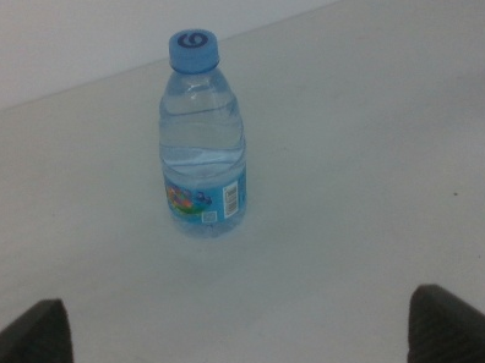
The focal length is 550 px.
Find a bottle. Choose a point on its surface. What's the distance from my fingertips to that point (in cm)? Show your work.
Where the fingertips would meet: pixel (246, 334), depth ≈ 11.9 cm
Bottle: pixel (203, 136), depth ≈ 38.6 cm
Forward = object depth − fingertip depth = 38.6 − 11.9 = 26.7 cm
Right of the fingertips ≈ -2.0 cm
Down from the fingertips ≈ -6.9 cm
Total distance = √(forward² + right² + down²) = √(26.7² + (-2.0)² + (-6.9)²) = 27.6 cm
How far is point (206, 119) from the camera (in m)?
0.378
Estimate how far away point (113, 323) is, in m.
0.404
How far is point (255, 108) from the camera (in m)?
0.605
